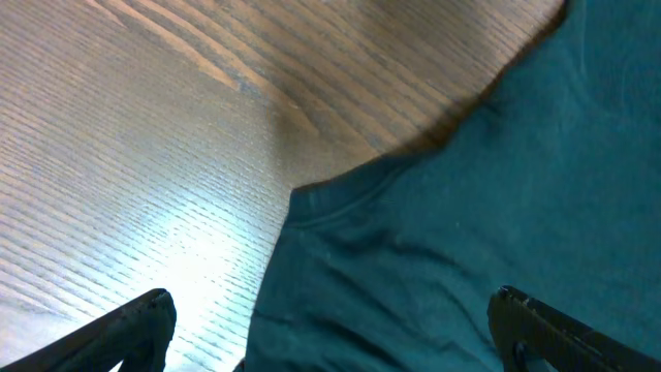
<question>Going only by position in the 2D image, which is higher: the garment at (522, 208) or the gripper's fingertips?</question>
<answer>The garment at (522, 208).</answer>
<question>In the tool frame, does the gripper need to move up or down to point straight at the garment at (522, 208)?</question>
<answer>Down.</answer>
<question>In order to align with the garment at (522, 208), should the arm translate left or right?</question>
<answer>Right.</answer>
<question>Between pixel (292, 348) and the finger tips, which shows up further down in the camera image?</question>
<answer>Pixel (292, 348).</answer>
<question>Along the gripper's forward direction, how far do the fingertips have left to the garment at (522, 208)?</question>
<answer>15.1 cm.</answer>
